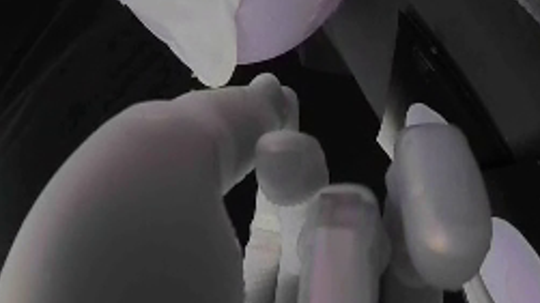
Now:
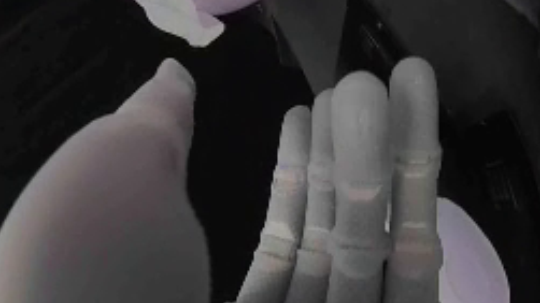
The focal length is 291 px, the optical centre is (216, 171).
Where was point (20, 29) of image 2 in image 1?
[68, 56]
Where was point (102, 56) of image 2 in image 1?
[151, 74]
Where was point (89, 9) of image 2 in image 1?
[133, 28]
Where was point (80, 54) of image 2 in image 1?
[130, 74]
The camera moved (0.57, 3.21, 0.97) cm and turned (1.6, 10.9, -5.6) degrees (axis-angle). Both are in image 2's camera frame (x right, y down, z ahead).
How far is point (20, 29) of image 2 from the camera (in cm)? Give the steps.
Match in image 1: (68, 56)
Lens distortion: too large to triangulate
Estimated depth ≈ 95.2 cm
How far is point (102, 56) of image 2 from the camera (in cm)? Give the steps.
Match in image 1: (151, 74)
Lens distortion: too large to triangulate
Estimated depth ≈ 79.0 cm
